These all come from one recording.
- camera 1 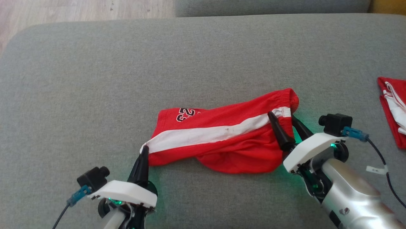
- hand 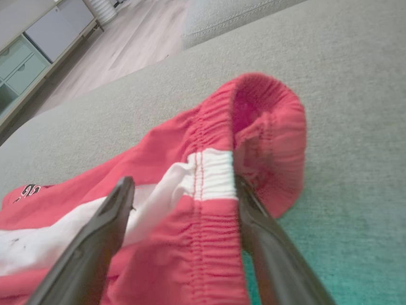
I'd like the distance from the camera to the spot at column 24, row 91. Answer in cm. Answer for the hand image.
181.2 cm
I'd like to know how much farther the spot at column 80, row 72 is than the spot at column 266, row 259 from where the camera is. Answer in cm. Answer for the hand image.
196.8 cm
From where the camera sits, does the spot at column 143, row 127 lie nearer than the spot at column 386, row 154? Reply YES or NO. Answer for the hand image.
NO
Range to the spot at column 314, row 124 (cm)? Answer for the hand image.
14.2 cm
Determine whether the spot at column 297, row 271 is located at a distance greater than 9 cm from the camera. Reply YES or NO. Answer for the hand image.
NO
